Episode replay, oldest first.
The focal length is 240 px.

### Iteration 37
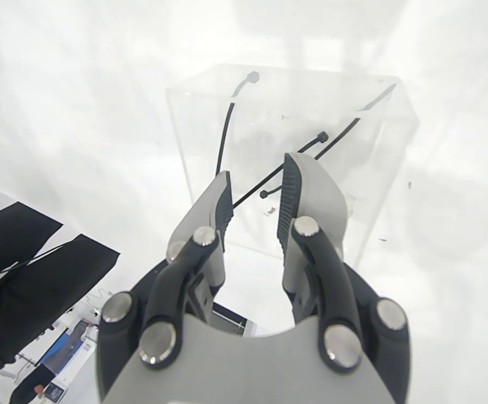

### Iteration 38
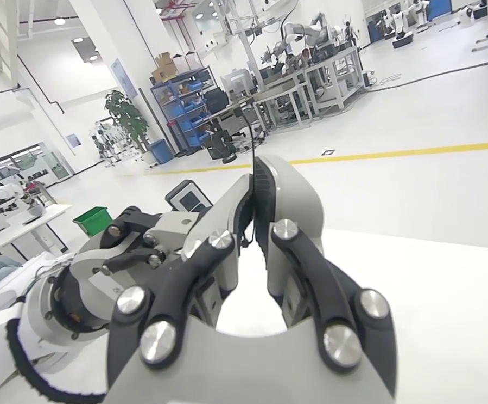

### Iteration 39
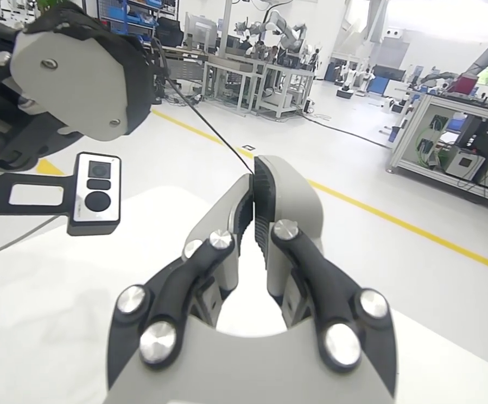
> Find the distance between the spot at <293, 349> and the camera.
About 0.062 metres from the camera.
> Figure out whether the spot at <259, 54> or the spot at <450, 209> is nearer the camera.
Going with the spot at <450, 209>.
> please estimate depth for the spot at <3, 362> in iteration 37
Maybe 0.687 metres.
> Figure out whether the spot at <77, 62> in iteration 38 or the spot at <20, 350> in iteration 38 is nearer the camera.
The spot at <20, 350> in iteration 38, by the look of it.
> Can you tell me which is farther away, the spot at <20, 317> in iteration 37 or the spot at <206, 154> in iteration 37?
Farther: the spot at <20, 317> in iteration 37
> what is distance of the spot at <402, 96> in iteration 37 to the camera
0.097 metres, roughly.
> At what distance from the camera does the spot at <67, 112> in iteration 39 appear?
0.114 metres.
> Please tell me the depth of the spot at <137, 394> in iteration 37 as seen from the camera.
0.058 metres from the camera.
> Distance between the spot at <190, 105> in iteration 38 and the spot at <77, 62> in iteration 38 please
It's about 3.820 metres.
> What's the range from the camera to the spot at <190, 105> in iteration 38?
Its depth is about 4.723 metres.
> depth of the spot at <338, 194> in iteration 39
Estimated at 2.110 metres.
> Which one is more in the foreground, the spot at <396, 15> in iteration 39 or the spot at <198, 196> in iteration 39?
I'd say the spot at <198, 196> in iteration 39.
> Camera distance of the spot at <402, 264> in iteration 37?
It's 0.162 metres away.
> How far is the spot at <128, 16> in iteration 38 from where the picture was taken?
Roughly 4.288 metres.
